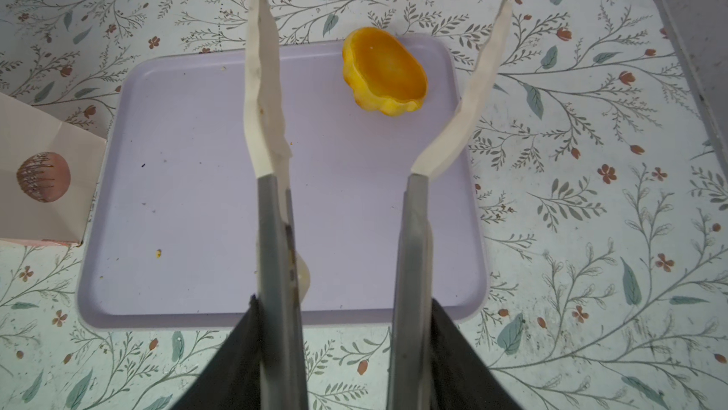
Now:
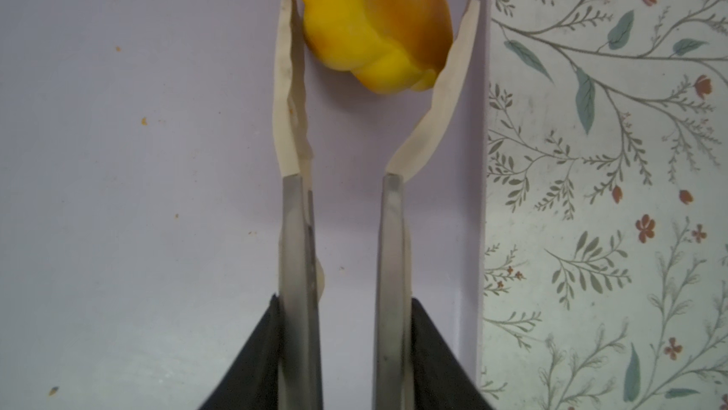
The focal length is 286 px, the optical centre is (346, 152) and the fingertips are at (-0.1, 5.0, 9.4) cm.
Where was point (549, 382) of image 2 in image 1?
[553, 285]
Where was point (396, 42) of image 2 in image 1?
[388, 96]
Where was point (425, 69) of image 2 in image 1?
[407, 102]
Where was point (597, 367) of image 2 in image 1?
[594, 275]
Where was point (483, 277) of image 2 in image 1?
[483, 213]
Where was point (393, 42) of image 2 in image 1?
[386, 96]
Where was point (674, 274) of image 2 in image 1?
[645, 205]
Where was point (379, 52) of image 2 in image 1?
[381, 102]
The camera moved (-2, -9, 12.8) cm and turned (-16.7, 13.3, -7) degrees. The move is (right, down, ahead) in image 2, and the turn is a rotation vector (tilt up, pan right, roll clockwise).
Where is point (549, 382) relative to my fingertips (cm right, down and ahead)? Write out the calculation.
Match in image 1: (553, 285)
Lens distortion: small
Corrected for the turn = (553, 285) rotated by (16.7, -13.3, 7) degrees = (443, 200)
Shift in y = 200 - 382 = -182 px
Pixels from centre = 200 - 152 = 48 px
Depth = (focal length × move down - pixels from centre × move ahead) / shift = (286 × (-9) - 48 × 12.8) / (-182) = (-2574 - 614.4) / (-182) = -3188.4 / (-182) = 17.5 cm
Right of the camera ≈ 12.5 cm
Down from the camera ≈ 13.3 cm
From the fingertips = (right, down, depth) - fingertips = (12.5, 13.3, 17.5) - (-0.1, 5.0, 9.4) = (12.6, 8.3, 8.1) cm
Between the fingers? no
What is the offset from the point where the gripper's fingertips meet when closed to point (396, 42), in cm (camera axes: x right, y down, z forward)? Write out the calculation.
Match in image 1: (388, 96)
Lens distortion: small, but non-square pixels can throw off triangulation
Depth by eye ≈ 10.1 cm
Right of the camera ≈ 1.8 cm
Down from the camera ≈ -3.6 cm
From the fingertips = (right, down, depth) - fingertips = (1.8, -3.6, 10.1) - (-0.1, 5.0, 9.4) = (1.9, -8.6, 0.7) cm
Between the fingers? no
